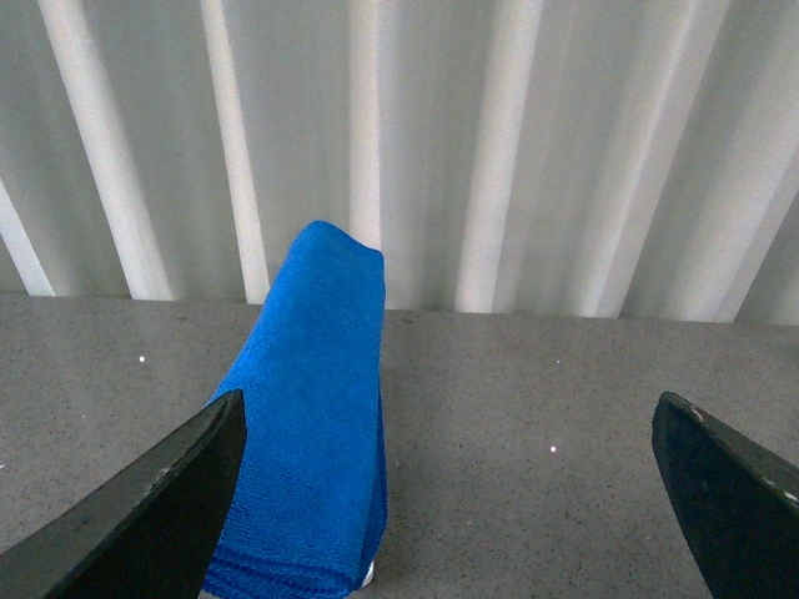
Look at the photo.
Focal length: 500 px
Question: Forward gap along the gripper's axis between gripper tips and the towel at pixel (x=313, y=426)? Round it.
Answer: roughly 15 cm

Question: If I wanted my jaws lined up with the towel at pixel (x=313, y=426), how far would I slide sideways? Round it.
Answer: 6 cm to the left

